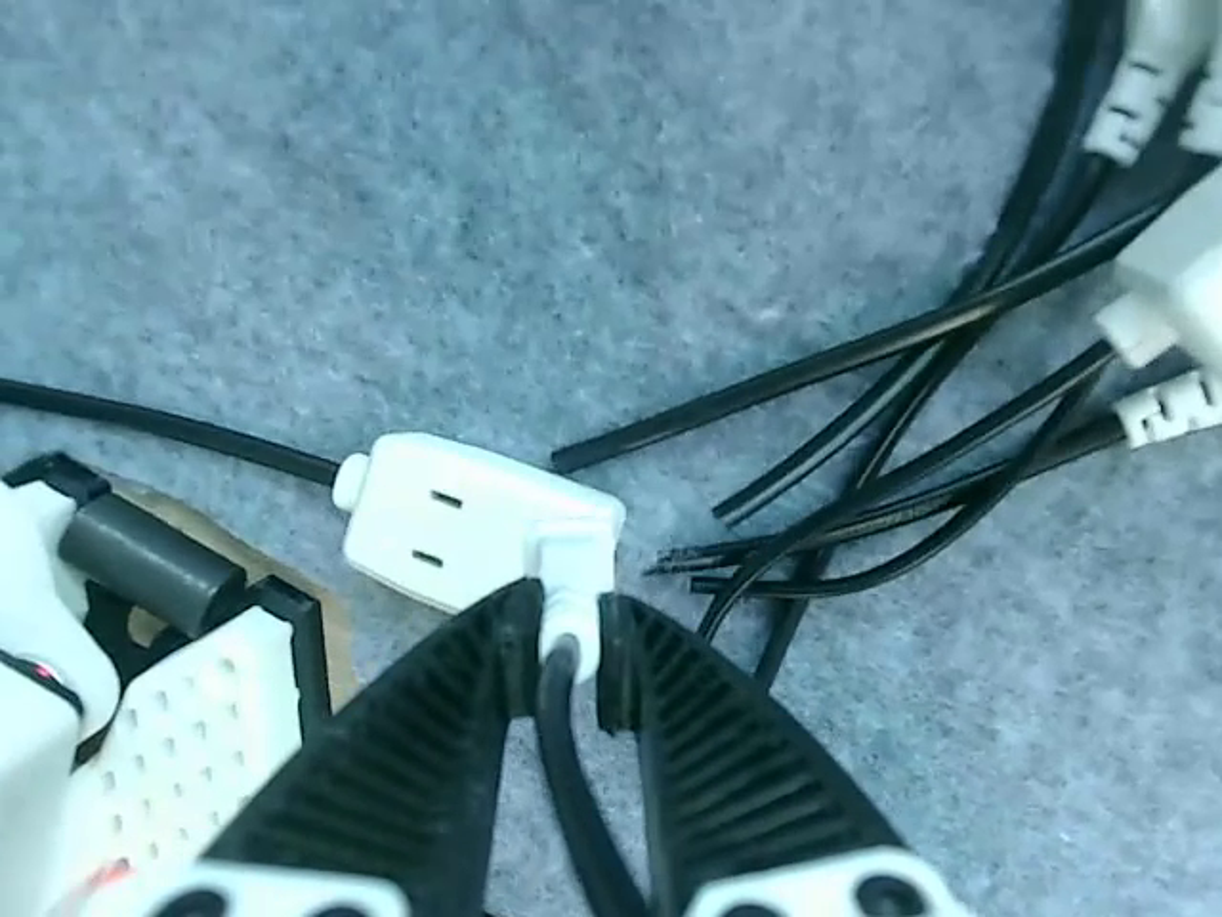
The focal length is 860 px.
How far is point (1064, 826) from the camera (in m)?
0.18
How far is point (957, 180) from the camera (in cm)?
15.5
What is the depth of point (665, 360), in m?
0.17
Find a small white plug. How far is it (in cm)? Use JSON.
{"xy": [451, 516], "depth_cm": 16.2}
